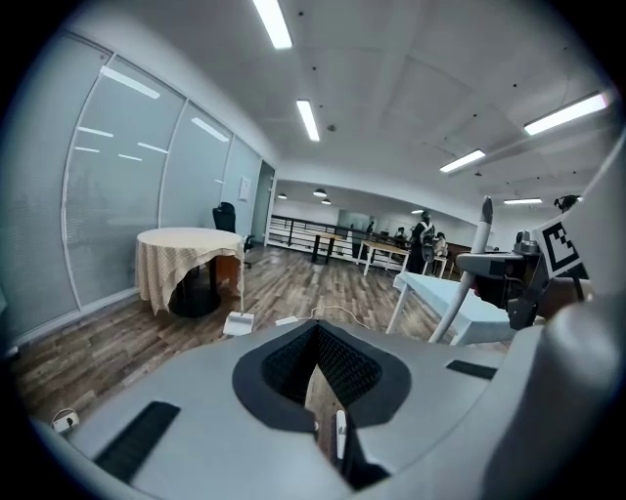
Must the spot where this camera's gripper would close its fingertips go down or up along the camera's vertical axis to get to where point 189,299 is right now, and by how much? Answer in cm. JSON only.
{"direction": "down", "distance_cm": 43.1}

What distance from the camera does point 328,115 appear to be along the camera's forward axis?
2.82 m

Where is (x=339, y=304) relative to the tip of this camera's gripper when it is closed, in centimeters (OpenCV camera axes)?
(32.9, 71.8, 184.0)

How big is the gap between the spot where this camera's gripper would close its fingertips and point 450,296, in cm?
108.1

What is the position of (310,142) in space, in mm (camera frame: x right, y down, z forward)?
(-146, -3194, 3863)

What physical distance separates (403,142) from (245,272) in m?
4.87

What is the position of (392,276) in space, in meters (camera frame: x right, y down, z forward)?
(2.050, 0.757, 3.629)

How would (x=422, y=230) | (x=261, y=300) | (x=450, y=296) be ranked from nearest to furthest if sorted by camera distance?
(x=450, y=296) < (x=261, y=300) < (x=422, y=230)

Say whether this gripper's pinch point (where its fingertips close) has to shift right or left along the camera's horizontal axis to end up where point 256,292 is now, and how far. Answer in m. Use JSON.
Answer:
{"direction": "left", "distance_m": 0.785}

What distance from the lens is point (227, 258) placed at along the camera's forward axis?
63.40 inches

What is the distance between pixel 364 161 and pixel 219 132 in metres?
3.65

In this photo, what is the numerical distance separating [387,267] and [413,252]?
105.1 centimetres

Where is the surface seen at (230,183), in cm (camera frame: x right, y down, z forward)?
(-157.4, -121.4, 238.6)

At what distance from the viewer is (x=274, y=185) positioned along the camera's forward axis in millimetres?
4151

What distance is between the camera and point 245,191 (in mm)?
2929

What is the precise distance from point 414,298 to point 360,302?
126.4cm

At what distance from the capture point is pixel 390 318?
171.8 centimetres

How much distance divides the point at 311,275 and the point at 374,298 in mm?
1203

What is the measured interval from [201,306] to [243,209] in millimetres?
2319

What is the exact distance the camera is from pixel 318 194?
5.06 metres

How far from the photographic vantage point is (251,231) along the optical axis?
3.98m

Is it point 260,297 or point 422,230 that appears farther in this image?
point 422,230

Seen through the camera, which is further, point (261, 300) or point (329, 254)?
point (329, 254)

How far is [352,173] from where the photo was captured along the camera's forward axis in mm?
3921

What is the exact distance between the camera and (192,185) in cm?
160.6

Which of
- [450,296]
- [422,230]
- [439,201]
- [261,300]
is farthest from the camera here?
[439,201]

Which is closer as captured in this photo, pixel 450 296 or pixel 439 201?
pixel 450 296
